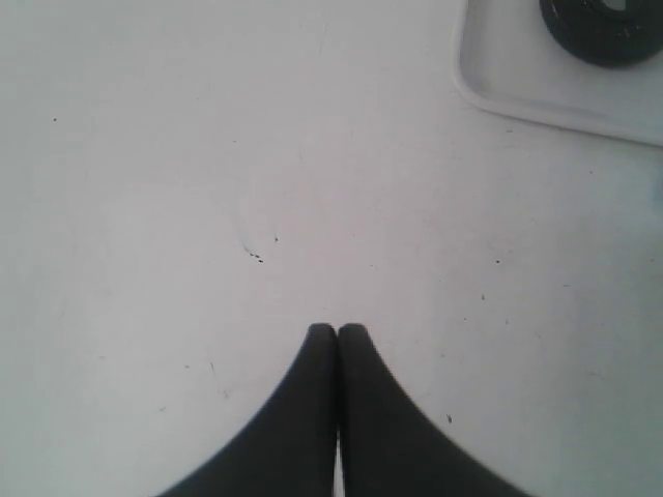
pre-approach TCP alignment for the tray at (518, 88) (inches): right 4.9 / up 1.5
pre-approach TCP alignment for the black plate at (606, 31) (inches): right 7.0 / up 2.9
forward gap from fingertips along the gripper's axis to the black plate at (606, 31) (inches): 10.0
